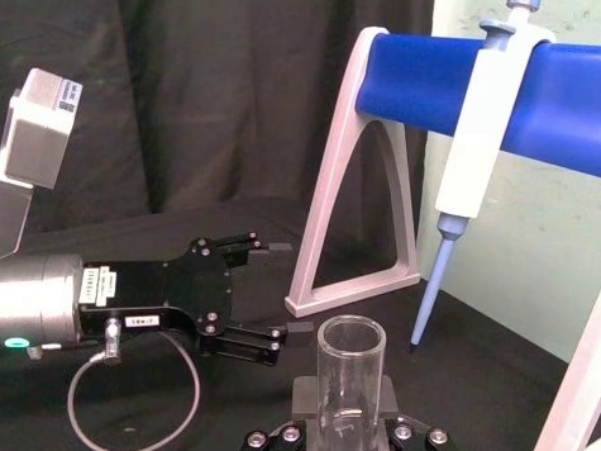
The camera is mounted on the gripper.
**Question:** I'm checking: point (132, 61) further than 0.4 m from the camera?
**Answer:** Yes.

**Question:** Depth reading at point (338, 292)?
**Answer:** 0.547 m.

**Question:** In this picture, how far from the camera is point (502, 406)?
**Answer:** 0.406 m.

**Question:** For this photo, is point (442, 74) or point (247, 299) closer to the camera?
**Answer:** Point (442, 74).

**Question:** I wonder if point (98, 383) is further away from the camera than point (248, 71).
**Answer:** No.

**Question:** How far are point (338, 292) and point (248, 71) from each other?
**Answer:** 0.390 m.

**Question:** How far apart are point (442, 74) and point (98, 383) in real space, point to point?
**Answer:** 0.369 m.

